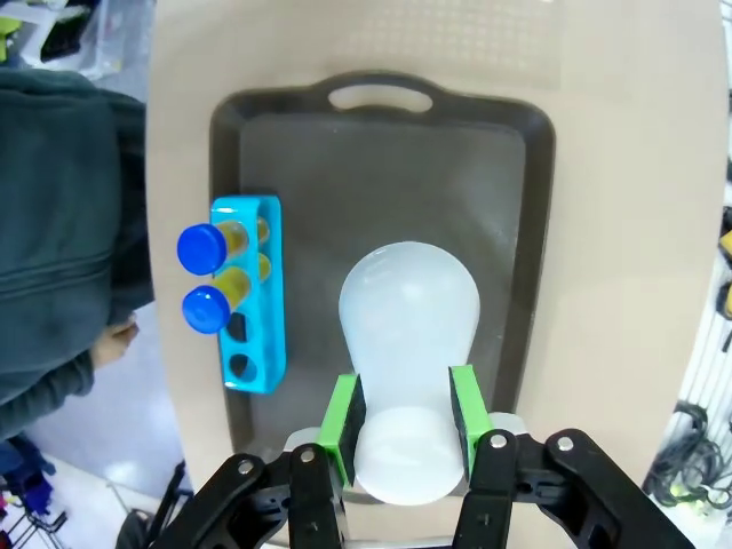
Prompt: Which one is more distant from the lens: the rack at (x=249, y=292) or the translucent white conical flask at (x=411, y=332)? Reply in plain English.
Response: Checking the rack at (x=249, y=292) against the translucent white conical flask at (x=411, y=332), the farther from the camera turns out to be the rack.

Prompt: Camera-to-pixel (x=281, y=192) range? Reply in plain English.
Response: In this image, the depth of pixel (x=281, y=192) is roughly 35.7 cm.

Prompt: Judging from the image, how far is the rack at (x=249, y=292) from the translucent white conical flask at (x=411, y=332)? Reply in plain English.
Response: A straight line from the rack at (x=249, y=292) to the translucent white conical flask at (x=411, y=332) would be 18.8 cm long.

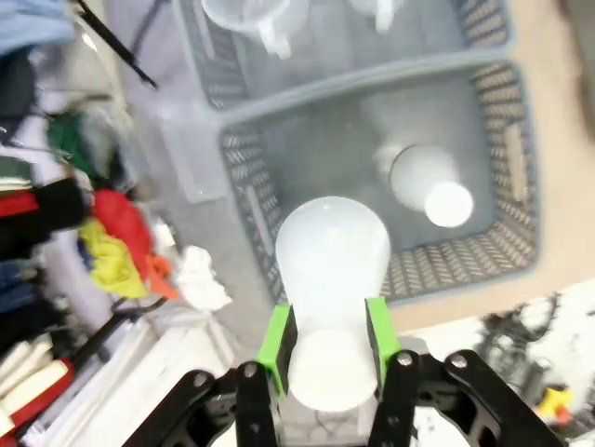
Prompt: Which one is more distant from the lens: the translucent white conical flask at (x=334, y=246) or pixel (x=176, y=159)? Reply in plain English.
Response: Checking the translucent white conical flask at (x=334, y=246) against pixel (x=176, y=159), the farther from the camera turns out to be pixel (x=176, y=159).

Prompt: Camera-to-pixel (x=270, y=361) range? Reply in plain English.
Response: In this image, the depth of pixel (x=270, y=361) is roughly 10.9 cm.

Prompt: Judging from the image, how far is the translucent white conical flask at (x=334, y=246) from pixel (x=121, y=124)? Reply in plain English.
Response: A straight line from the translucent white conical flask at (x=334, y=246) to pixel (x=121, y=124) would be 148.1 cm long.

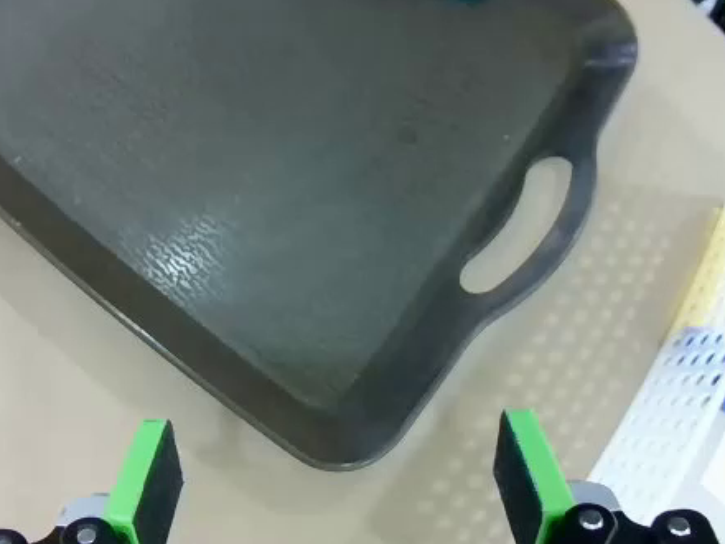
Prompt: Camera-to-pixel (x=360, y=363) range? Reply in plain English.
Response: In this image, the depth of pixel (x=360, y=363) is roughly 26.3 cm.

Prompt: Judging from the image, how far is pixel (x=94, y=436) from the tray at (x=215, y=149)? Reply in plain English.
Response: A straight line from pixel (x=94, y=436) to the tray at (x=215, y=149) would be 13.9 cm long.

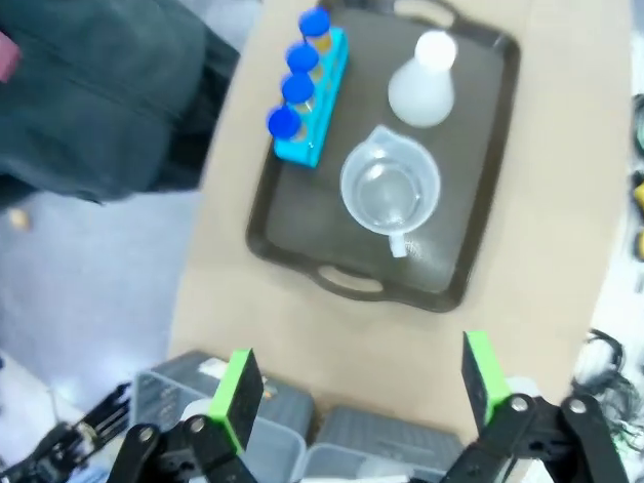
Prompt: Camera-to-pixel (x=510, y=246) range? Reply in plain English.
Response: In this image, the depth of pixel (x=510, y=246) is roughly 44.9 cm.

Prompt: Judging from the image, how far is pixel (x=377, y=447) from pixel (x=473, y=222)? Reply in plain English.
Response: A straight line from pixel (x=377, y=447) to pixel (x=473, y=222) would be 29.7 cm long.

